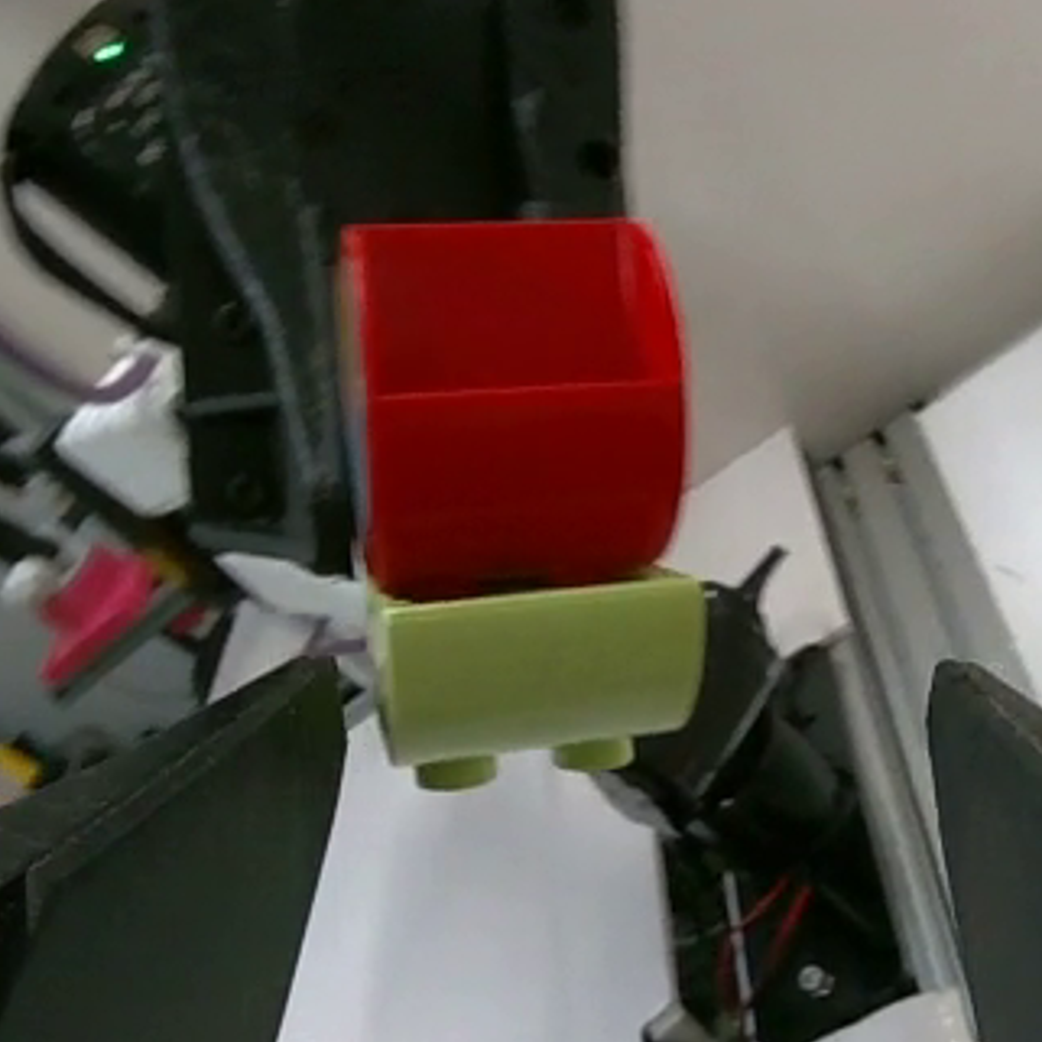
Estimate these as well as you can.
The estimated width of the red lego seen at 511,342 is 3.2 cm.
